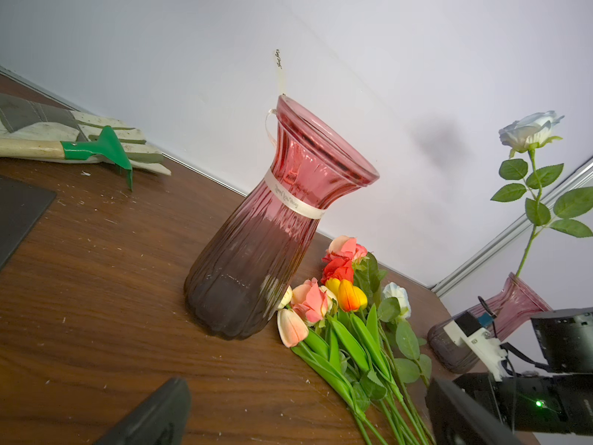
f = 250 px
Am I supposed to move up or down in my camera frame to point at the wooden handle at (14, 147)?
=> up
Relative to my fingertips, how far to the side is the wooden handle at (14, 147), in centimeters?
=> left: 30.1 cm
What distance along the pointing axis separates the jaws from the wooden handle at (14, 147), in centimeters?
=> 21.1 cm
